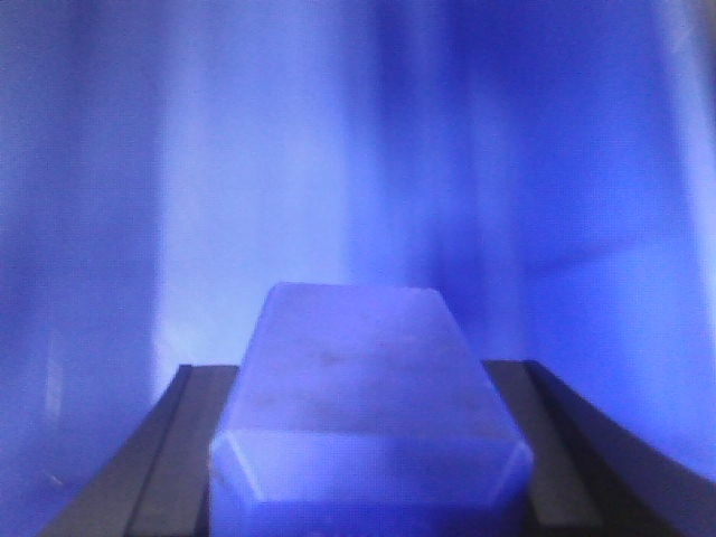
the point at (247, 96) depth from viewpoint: 15.8 inches.
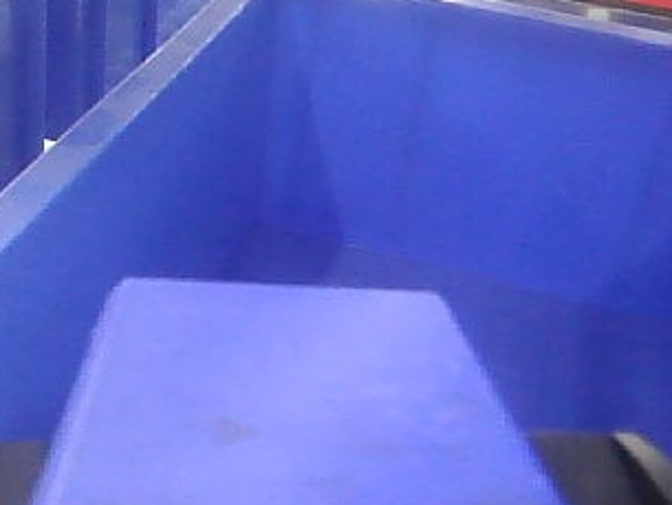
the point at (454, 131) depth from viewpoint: 24.9 inches.
